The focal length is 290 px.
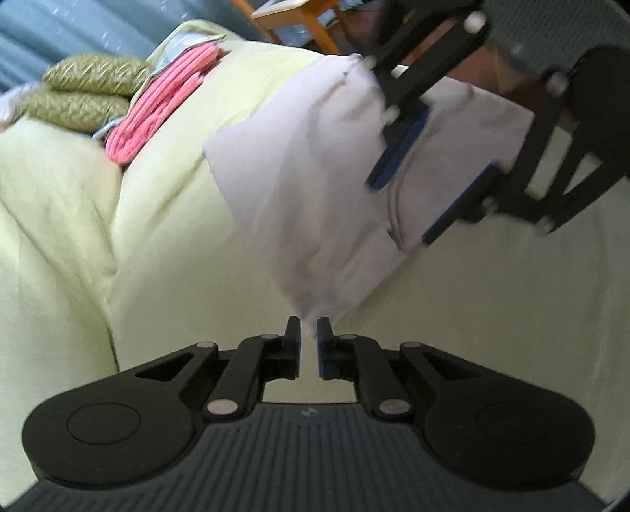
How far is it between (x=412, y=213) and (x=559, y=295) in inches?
5.06

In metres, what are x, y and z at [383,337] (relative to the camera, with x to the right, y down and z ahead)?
(0.051, 0.059, 0.195)

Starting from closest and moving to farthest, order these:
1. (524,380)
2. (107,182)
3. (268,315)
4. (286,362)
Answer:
(286,362) → (524,380) → (268,315) → (107,182)

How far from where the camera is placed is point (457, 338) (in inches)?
6.58

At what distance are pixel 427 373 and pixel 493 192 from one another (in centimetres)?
7.2

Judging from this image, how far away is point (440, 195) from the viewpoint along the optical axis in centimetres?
20.9

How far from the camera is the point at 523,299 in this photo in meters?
0.15

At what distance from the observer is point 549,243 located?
151 millimetres

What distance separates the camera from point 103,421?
4.3 centimetres

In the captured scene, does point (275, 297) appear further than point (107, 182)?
No

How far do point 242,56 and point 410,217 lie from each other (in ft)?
2.17

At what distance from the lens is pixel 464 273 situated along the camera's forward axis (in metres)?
0.18

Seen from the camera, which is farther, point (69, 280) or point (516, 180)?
point (69, 280)

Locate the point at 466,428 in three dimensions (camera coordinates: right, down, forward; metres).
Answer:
(0.031, 0.035, 0.045)

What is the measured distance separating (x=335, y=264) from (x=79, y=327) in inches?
15.92

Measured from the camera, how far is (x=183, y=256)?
1.244ft

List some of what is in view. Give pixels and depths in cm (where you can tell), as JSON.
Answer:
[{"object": "light green bedsheet", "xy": [157, 244]}, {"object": "white garment", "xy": [299, 169]}, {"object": "pink folded garment", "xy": [157, 106], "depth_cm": 63.9}, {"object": "wooden chair", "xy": [303, 19], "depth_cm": 65.8}]

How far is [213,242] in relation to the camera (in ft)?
1.15
